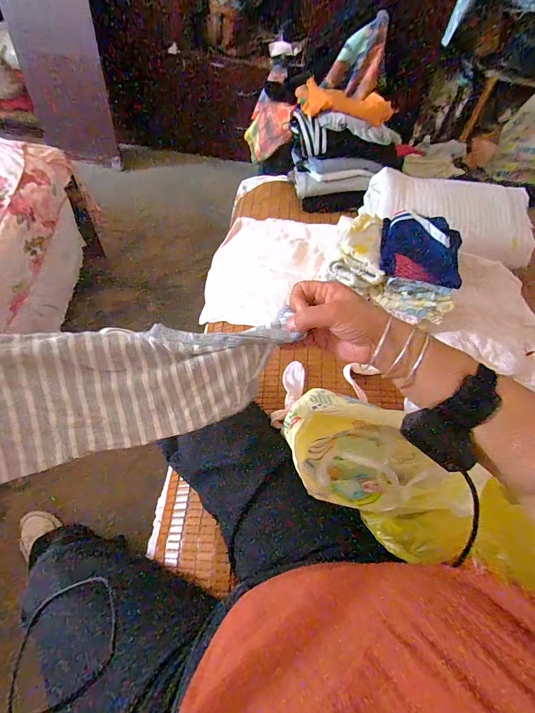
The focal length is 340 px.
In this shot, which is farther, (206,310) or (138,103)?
(138,103)

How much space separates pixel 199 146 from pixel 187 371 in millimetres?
1566

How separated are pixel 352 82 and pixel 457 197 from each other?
0.496 meters

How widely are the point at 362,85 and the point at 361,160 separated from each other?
0.311m

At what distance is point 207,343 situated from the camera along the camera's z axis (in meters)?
0.376

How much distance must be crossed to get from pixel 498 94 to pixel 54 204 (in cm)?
208.7

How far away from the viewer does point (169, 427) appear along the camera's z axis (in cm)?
36.3

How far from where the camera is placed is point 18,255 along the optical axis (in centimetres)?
110.2

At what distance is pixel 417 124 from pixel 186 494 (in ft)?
5.638

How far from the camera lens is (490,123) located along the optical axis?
1648 mm

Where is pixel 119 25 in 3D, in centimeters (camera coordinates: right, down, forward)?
(-59.3, -132.6, 136.3)

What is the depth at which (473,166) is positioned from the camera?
1.693 meters

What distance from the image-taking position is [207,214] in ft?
5.419

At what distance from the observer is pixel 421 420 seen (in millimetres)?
353

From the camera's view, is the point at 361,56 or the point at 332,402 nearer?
the point at 332,402

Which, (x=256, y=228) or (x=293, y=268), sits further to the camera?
(x=256, y=228)

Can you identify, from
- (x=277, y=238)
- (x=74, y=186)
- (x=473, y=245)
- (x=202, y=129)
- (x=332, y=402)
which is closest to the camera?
(x=332, y=402)

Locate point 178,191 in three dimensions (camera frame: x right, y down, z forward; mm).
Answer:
(-417, -774, 1599)

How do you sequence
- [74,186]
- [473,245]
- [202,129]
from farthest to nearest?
[202,129] → [74,186] → [473,245]

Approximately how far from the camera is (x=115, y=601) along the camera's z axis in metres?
0.376

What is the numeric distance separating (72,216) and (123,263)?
0.284 metres

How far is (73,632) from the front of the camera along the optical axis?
328mm

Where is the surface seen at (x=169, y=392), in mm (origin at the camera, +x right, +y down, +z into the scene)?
(-108, 40, 373)
